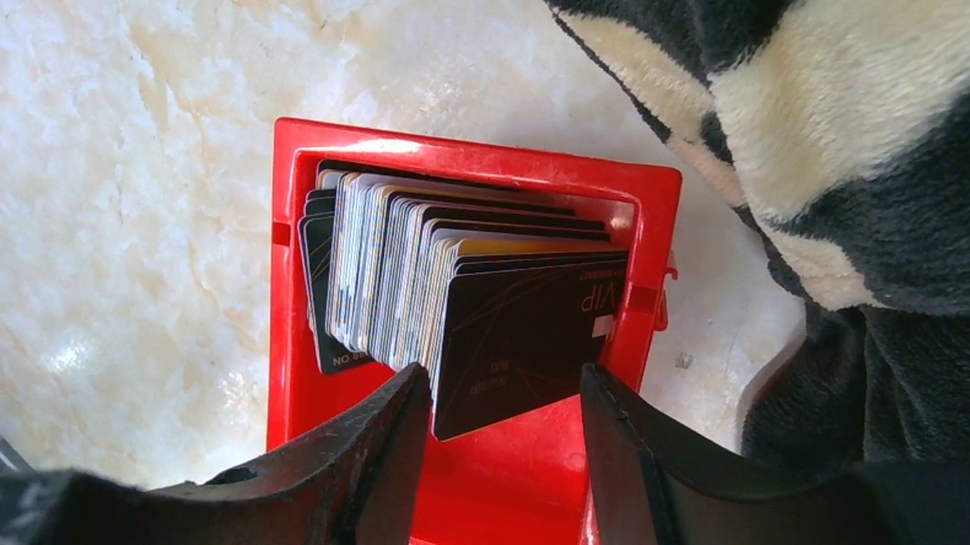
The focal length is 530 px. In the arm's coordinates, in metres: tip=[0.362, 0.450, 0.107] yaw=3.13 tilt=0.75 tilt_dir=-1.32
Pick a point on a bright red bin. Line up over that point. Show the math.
Bright red bin: at (504, 524)
Going straight down, the gripper lands at: (520, 356)
Offset right in the image ≈ -0.018 m
Offset up in the image ≈ -0.090 m
Image right, in the arm's axes = (cos(yaw), sin(yaw)) = (cos(3.13), sin(3.13)) = (-1.000, 0.012)
Image up, in the arm's axes = (-sin(yaw), cos(yaw)) = (-0.012, -1.000)
Move = offset right * image right + offset up * image up = -0.018 * (-1.000, 0.012) + (-0.090) * (-0.012, -1.000) = (0.019, 0.090) m
Target = tip + move = (0.362, 0.450) + (0.019, 0.090) = (0.381, 0.540) m
Length of the move = sqrt(0.019^2 + 0.090^2) = 0.092 m
Lined up to begin with (within 0.02 m)? 0.092 >= 0.02, so no
